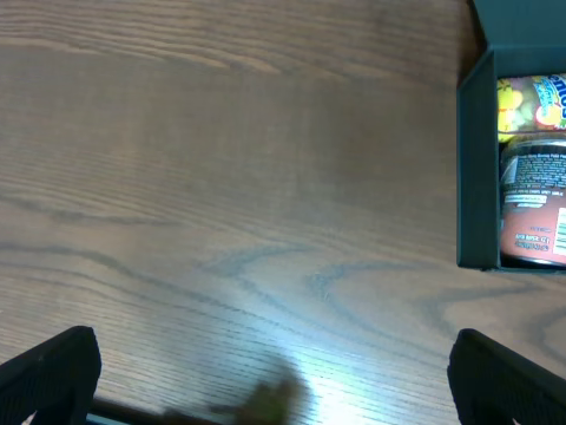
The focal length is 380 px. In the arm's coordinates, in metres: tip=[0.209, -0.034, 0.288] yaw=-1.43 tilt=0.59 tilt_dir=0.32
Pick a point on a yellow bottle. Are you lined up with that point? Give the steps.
Yellow bottle: at (563, 102)
Spot straight below the gripper: (303, 281)
Offset right in the image ≈ 0.219 m
Offset up in the image ≈ 0.155 m
Image right, in the arm's axes = (cos(yaw), sin(yaw)) = (cos(-1.43), sin(-1.43)) = (0.140, -0.990)
Image up, in the arm's axes = (-sin(yaw), cos(yaw)) = (0.990, 0.140)
Move = offset right × image right + offset up × image up = 0.219 × (0.140, -0.990) + 0.155 × (0.990, 0.140) = (0.184, -0.195) m
Goal = tip + move = (0.209, -0.034) + (0.184, -0.195) = (0.393, -0.229) m
Length of the move = √(0.184² + (-0.195)²) = 0.268 m
Lined up (within 0.02 m)? 0.268 ≥ 0.02, so no
